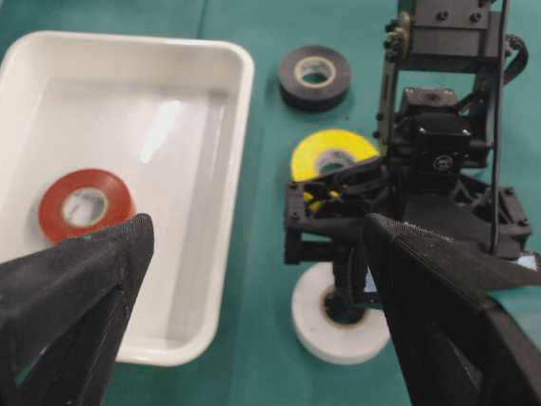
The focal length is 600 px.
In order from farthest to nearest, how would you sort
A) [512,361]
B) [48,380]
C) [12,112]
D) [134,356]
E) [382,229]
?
[12,112] > [134,356] > [382,229] > [48,380] > [512,361]

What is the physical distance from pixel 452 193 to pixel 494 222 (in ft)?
0.10

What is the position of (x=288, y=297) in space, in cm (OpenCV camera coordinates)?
(1.4, 7.2, 46.0)

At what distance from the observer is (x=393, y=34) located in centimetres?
29.4

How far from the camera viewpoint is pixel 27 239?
1.585ft

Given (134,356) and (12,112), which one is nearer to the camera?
(134,356)

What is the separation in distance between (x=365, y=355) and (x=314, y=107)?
0.758ft

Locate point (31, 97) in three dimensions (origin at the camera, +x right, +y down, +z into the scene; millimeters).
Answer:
(-221, -98, 551)

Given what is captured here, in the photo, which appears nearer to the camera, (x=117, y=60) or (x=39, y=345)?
(x=39, y=345)

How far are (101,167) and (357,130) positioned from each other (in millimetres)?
228

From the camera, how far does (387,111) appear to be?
313 millimetres

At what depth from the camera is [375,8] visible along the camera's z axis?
0.61 meters

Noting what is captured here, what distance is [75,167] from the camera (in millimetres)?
519

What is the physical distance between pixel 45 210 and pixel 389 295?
382 millimetres

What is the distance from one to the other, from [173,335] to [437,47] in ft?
0.91

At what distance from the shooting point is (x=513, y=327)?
0.09m

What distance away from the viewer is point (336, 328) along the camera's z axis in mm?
427

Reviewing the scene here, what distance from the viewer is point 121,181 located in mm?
483

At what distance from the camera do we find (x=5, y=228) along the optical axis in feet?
1.60

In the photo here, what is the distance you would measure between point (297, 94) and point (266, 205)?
0.359 ft

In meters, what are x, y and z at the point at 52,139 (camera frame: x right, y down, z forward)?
(-0.196, -0.057, 0.534)

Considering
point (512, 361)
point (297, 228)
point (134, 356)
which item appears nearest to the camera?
point (512, 361)

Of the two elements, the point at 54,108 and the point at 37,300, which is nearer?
the point at 37,300
